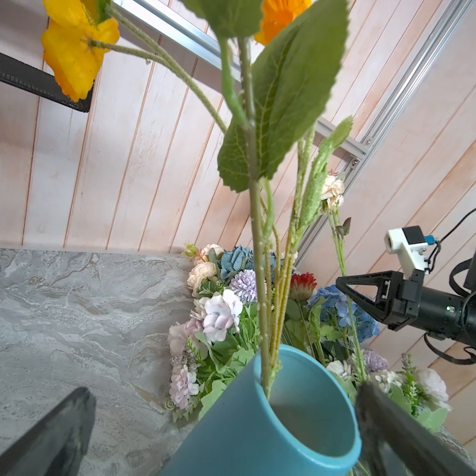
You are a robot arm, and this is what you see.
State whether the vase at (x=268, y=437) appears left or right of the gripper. The side of the gripper that the vase at (x=268, y=437) is on is the right.
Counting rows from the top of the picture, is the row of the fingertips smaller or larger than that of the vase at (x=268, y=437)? The row number is smaller for the fingertips.
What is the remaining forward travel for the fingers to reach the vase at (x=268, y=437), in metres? The approach-axis offset between the TCP and the vase at (x=268, y=437) is 0.02 m.
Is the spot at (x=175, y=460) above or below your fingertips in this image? In the image, the spot at (x=175, y=460) is below the fingertips.
